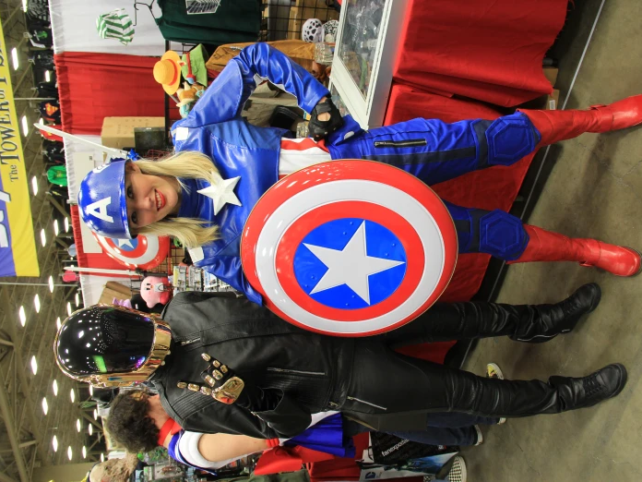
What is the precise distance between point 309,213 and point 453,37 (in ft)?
4.42

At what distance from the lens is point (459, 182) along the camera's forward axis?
99.4 inches

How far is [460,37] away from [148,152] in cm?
304

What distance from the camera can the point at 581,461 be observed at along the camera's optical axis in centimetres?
209

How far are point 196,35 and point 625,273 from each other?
12.8 feet

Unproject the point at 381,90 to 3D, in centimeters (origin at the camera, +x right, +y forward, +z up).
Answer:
(34, 245, 85)

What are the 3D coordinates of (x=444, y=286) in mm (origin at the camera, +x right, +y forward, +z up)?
(466, 1643, -173)

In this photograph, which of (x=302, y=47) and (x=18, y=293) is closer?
(x=302, y=47)

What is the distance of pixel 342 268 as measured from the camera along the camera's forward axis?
1.61 metres

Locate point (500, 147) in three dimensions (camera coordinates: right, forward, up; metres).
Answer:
(0.79, 1.90, 0.41)

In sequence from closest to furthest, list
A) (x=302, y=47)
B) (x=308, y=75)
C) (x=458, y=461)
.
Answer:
1. (x=308, y=75)
2. (x=458, y=461)
3. (x=302, y=47)

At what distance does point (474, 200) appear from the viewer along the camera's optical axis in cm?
260

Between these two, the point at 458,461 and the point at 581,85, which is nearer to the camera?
the point at 581,85

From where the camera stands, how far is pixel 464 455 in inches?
121

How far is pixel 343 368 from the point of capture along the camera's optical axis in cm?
183

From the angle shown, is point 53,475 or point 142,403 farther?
point 53,475

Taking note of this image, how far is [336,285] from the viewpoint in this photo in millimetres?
1632

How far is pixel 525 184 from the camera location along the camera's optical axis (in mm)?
2736

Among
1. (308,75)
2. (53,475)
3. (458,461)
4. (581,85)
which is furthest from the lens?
(53,475)

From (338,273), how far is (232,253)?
0.49m

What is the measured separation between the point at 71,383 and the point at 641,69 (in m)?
12.1

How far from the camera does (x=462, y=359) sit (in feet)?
10.5

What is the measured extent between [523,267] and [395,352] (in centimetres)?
119
